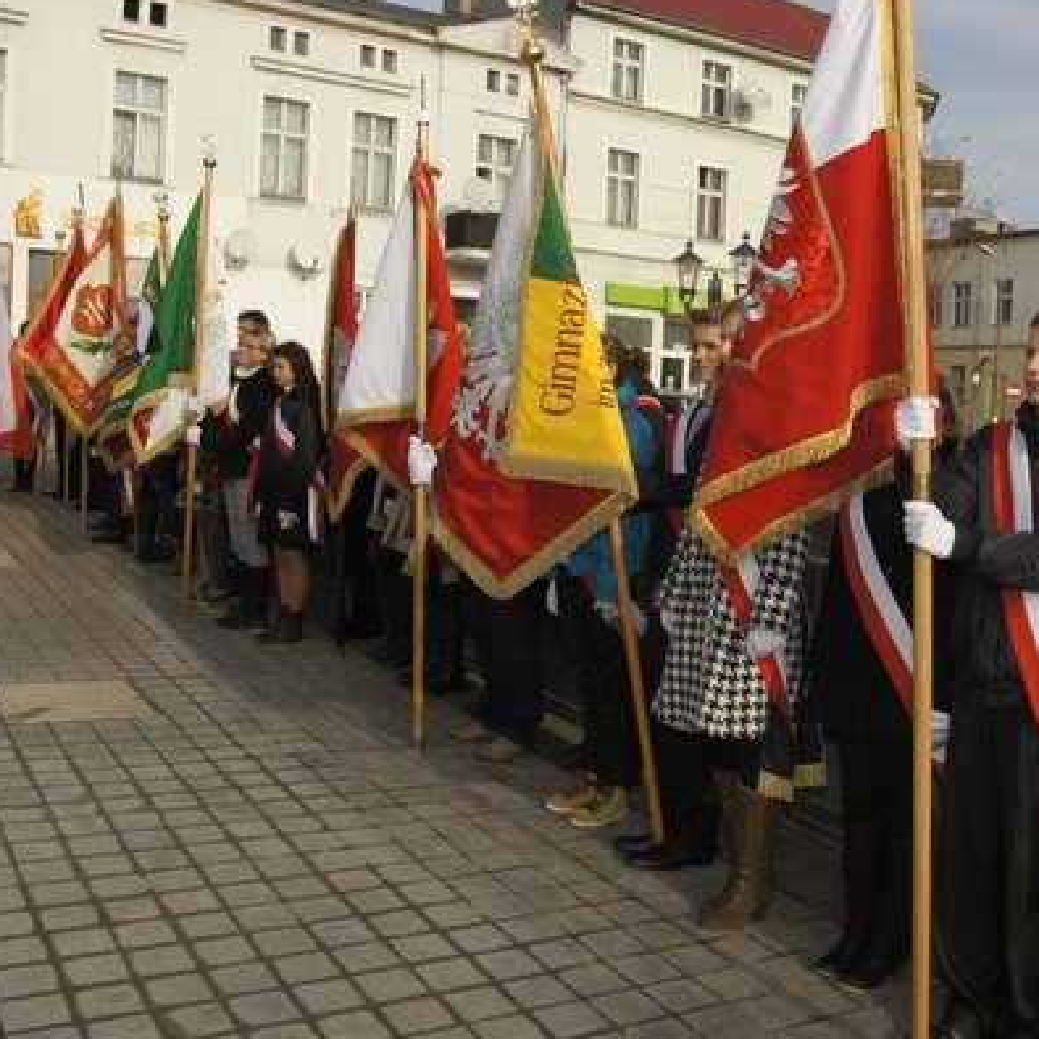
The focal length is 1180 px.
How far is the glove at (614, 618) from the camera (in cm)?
415.0
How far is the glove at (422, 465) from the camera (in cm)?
472.0
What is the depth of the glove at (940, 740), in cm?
302.0
